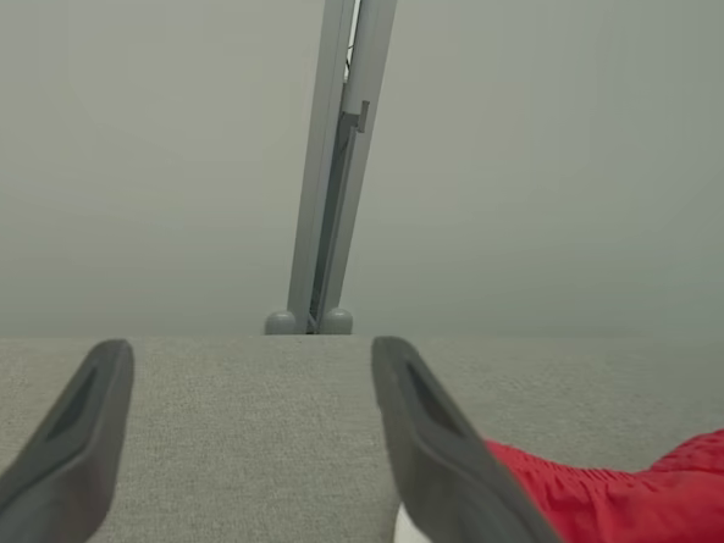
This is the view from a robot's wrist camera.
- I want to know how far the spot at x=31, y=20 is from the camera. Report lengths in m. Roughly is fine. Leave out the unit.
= 0.54
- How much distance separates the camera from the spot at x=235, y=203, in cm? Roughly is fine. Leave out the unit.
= 68
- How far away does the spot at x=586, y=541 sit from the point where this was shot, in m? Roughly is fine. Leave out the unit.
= 0.26
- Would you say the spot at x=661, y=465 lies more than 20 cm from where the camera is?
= Yes
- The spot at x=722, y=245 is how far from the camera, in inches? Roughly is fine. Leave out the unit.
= 35
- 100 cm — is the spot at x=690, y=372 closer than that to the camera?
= Yes
